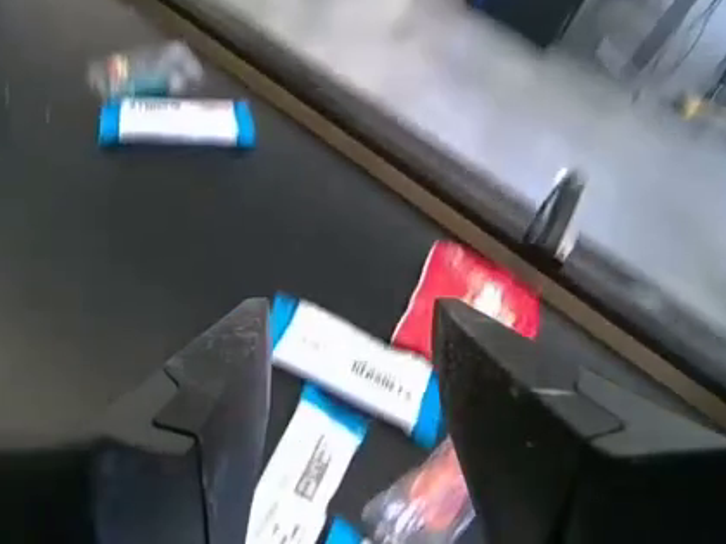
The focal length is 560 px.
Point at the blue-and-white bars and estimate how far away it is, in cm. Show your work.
Location: (346, 366)
Endpoints: (340, 398), (373, 337)
Size in pixels = sqrt((373 - 340)**2 + (398 - 337)**2) = 69 px
True size ~ 3.5 cm
Distance = focal length * true size / size in pixels = 560 * 3.5 / 69 = 28.4 cm
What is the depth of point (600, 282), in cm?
34.0
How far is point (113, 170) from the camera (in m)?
0.33
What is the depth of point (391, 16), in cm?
245.0
